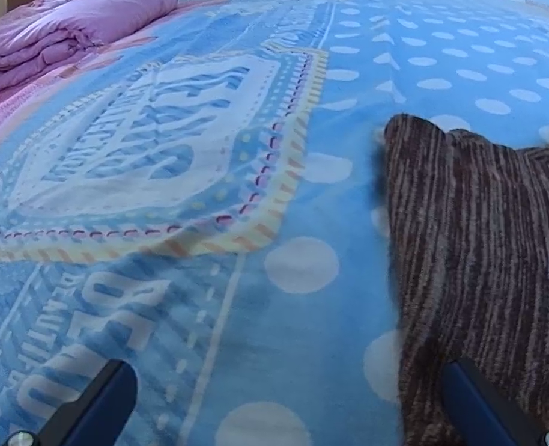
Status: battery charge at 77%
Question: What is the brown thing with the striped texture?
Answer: It's a soft fabric item with dark and light brown stripes, perhaps a cloth or a cushion.

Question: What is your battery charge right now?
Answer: It's at 77%.

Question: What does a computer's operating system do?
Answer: It manages the computer's hardware and lets other programs run on it.

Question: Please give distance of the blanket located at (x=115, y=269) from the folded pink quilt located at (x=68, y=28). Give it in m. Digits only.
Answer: 0.745

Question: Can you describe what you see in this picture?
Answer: A bed covered with a blue patterned sheet has a brown striped piece of fabric on it and a bunched-up pinkish-purple quilt at the back, with the tips of my gripper in view.

